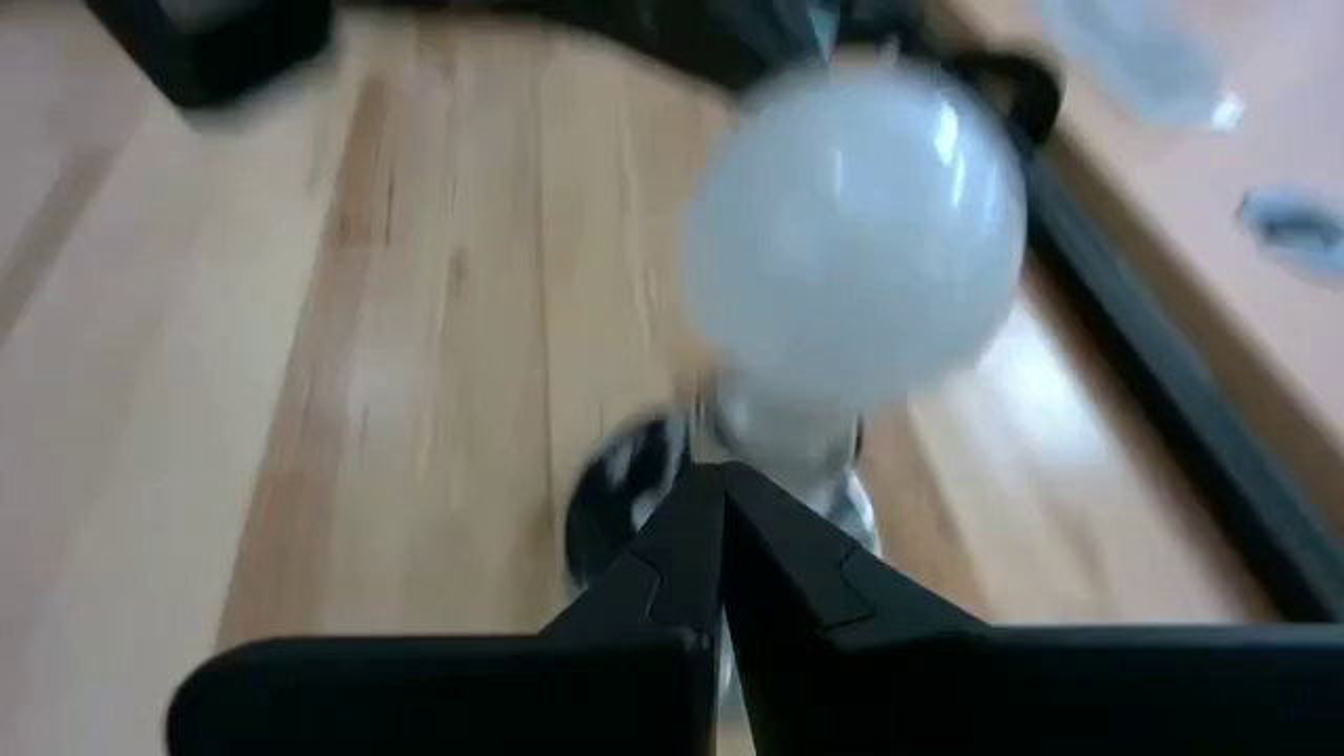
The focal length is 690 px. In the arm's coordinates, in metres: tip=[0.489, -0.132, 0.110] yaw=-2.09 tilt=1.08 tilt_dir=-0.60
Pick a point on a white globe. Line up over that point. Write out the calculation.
White globe: pixel (855, 221)
Where the gripper would land: (645, 692)
Gap right in the picture ≈ 0.016 m
Gap up in the picture ≈ 0.033 m
Picture right, in the arm's axes = (cos(yaw), sin(yaw)) = (cos(-2.09), sin(-2.09)) = (-0.496, -0.868)
Picture up, in the arm's axes = (-sin(yaw), cos(yaw)) = (0.868, -0.496)
Move = gap right × picture right + gap up × picture up = 0.016 × (-0.496, -0.868) + 0.033 × (0.868, -0.496) = (0.021, -0.030) m
Target = tip + move = (0.489, -0.132) + (0.021, -0.030) = (0.510, -0.162) m
Distance to move = √(0.021² + (-0.030)²) = 0.037 m
Lined up before the move (within 0.02 m)? 0.037 ≥ 0.02, so no
